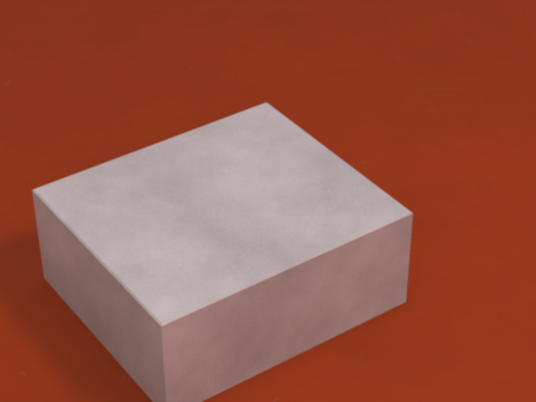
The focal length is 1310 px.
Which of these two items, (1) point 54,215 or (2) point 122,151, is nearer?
(1) point 54,215

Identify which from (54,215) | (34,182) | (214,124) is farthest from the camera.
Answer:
(34,182)

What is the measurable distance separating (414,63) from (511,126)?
8.7 centimetres

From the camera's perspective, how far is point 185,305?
0.543 meters

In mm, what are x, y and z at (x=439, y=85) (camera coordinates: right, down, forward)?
(104, -70, 789)

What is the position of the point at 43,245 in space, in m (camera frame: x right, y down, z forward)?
(-0.107, 0.021, 0.625)

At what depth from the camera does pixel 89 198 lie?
0.604 metres

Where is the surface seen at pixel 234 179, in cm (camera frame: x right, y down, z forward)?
(-1.6, -1.0, 61.6)

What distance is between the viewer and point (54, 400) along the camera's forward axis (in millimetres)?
575

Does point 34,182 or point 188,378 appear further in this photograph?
point 34,182

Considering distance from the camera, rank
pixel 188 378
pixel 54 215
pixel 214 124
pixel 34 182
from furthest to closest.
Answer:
pixel 34 182 → pixel 214 124 → pixel 54 215 → pixel 188 378

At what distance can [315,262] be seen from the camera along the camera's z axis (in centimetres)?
57.1

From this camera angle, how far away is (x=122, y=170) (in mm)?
622

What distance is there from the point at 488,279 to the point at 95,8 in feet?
1.181

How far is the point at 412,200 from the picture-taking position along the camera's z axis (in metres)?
0.694

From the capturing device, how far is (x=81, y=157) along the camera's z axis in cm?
72.8

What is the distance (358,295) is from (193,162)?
10.2 cm

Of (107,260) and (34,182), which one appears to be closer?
(107,260)

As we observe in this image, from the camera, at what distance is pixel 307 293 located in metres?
0.579

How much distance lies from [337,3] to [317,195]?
29.9 centimetres

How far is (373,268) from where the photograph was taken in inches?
23.55

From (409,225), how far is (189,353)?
121 millimetres

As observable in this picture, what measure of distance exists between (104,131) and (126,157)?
12.2 centimetres
